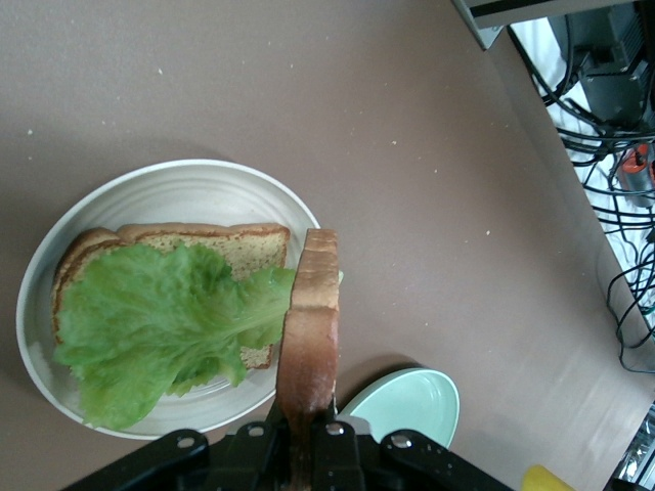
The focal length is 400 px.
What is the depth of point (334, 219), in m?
0.327
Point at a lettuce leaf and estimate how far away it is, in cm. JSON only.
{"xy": [164, 321], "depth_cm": 23.1}
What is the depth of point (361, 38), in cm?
29.2
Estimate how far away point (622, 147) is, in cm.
48.8
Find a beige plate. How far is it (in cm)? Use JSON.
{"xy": [193, 179], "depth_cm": 24.4}
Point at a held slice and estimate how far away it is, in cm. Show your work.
Pixel: (308, 321)
Opposite edges: (280, 356), (337, 363)
Apparent size = √((337 - 280)² + (363 - 356)²) = 57 px
Actual size ≈ 1.9 cm
Distance = focal length × actual size / apparent size = 400 × 1.9 / 57 = 13.3 cm
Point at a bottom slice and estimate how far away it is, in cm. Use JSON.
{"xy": [230, 243], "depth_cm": 26.2}
